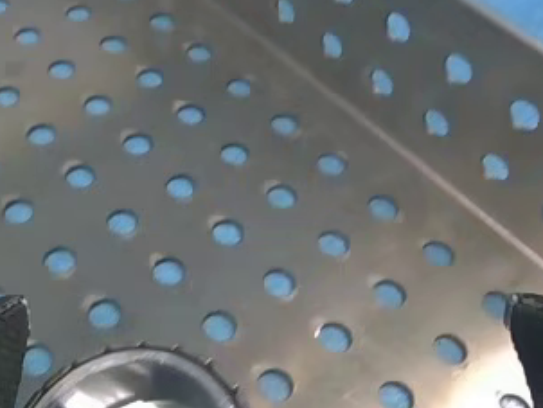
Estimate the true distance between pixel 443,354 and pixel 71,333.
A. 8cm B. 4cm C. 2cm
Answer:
A. 8cm
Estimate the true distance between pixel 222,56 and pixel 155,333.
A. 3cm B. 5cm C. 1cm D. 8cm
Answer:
D. 8cm
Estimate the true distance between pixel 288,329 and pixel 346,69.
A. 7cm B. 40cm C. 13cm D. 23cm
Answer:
A. 7cm
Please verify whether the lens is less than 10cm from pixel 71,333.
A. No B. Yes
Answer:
A. No
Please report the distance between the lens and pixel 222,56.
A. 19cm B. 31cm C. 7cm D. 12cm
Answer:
A. 19cm
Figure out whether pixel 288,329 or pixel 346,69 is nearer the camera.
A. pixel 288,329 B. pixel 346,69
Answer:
A. pixel 288,329
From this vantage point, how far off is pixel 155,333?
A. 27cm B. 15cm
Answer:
B. 15cm
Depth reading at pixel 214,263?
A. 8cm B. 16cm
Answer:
B. 16cm
